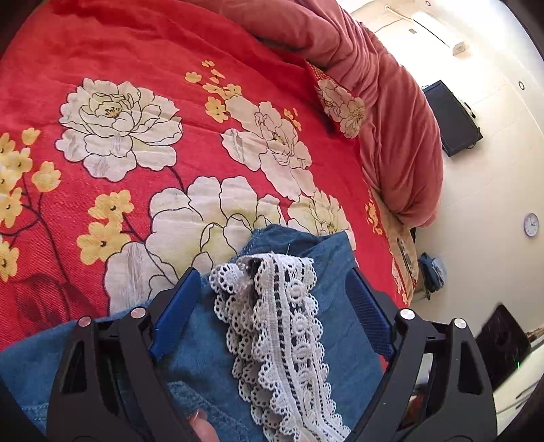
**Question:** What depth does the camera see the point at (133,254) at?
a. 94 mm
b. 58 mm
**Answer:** a

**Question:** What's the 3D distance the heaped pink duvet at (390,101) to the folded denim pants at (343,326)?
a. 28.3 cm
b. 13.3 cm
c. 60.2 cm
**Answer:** c

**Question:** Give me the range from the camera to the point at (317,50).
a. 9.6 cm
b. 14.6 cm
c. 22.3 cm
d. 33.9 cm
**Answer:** d

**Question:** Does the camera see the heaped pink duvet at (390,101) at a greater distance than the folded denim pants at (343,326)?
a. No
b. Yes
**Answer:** b

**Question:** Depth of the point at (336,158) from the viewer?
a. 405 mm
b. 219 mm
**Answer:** a

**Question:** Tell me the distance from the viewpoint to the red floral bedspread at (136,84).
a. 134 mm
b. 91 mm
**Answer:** a

